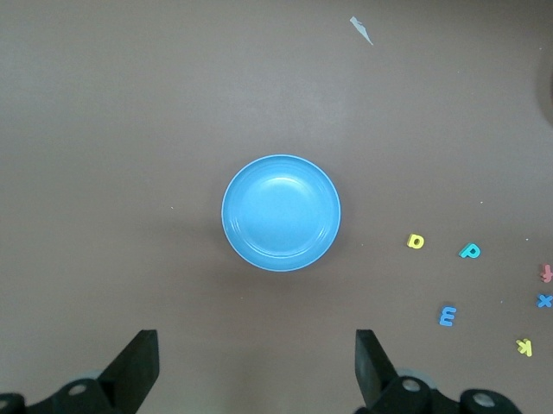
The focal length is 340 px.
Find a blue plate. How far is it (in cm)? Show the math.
Pixel: (281, 202)
Edge pixels: (221, 213), (340, 213)
Apparent span = 340 - 221 = 119 px
True span ≈ 19.7 cm
Depth = focal length · true span / apparent span = 340 · 19.7 / 119 = 56.3 cm
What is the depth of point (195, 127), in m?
0.557
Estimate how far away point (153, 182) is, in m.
0.570
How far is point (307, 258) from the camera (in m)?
0.572
